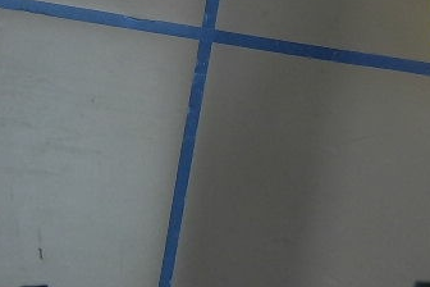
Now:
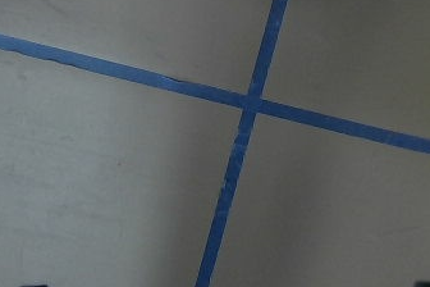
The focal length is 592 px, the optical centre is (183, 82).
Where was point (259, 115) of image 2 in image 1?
[214, 45]
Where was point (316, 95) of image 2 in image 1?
[264, 21]
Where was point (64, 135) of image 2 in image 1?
[41, 77]
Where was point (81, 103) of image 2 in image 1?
[53, 47]
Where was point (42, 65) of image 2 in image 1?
[16, 16]
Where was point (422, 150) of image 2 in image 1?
[366, 64]
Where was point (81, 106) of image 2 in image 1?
[53, 50]
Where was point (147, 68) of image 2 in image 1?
[110, 10]
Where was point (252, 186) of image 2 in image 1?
[215, 110]
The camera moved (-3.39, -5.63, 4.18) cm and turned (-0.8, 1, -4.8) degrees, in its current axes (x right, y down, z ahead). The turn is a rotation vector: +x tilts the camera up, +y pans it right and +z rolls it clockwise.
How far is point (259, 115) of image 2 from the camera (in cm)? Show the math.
Match in image 1: (214, 45)
Lens distortion: small
Corrected for the turn = (214, 45) rotated by (0.8, -1, 4.8) degrees = (207, 39)
Shift in y = 39 - 115 = -76 px
Pixels from centre = 39 - 82 = -43 px
Depth = (focal length * move down - pixels from centre * move ahead) / shift = (592 * (-5.63) - (-43) * 4.18) / (-76) = (-3332.96 - (-179.74)) / (-76) = -3153.22 / (-76) = 41.5 cm
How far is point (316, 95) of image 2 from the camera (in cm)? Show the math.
Match in image 1: (264, 21)
Lens distortion: small
Corrected for the turn = (264, 21) rotated by (0.8, -1, 4.8) degrees = (259, 19)
Shift in y = 19 - 95 = -76 px
Pixels from centre = 19 - 82 = -63 px
Depth = (focal length * move down - pixels from centre * move ahead) / shift = (592 * (-5.63) - (-63) * 4.18) / (-76) = (-3332.96 - (-263.34)) / (-76) = -3069.62 / (-76) = 40.4 cm
